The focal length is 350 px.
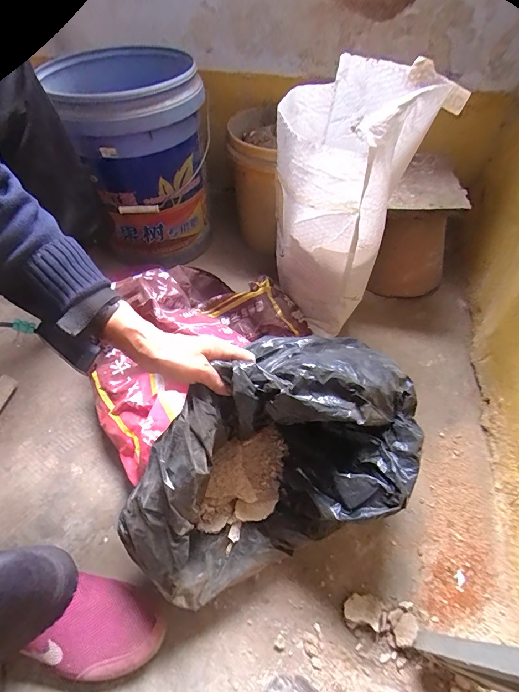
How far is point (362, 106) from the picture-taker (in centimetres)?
55.7

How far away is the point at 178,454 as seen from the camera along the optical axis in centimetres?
36.7

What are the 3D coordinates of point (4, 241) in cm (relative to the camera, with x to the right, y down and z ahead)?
(-24.8, -10.2, 33.9)

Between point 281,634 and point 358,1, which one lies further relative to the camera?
point 358,1

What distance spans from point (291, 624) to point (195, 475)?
0.256 m

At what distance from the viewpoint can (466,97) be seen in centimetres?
46.6

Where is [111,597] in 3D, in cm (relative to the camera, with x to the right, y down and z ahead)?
(-18.4, 31.3, 43.4)

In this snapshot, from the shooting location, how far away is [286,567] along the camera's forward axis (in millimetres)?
485

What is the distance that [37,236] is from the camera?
34.7cm

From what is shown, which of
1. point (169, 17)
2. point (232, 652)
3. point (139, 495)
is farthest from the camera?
point (169, 17)

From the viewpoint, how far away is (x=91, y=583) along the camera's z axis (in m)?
0.440

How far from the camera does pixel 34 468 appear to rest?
22.67 inches

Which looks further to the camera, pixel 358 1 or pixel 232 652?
pixel 358 1

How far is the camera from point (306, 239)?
0.583 metres

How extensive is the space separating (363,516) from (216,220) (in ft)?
2.731

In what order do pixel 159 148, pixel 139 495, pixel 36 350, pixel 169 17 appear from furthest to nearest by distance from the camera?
1. pixel 169 17
2. pixel 36 350
3. pixel 159 148
4. pixel 139 495

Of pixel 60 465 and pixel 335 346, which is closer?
pixel 335 346

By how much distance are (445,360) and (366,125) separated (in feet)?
1.489

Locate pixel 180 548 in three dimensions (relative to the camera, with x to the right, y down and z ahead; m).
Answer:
(-0.085, 0.218, 0.374)

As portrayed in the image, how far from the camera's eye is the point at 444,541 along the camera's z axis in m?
0.499

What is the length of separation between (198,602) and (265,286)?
0.503 meters

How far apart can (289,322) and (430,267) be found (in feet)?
1.127

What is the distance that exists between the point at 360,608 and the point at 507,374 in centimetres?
41.7
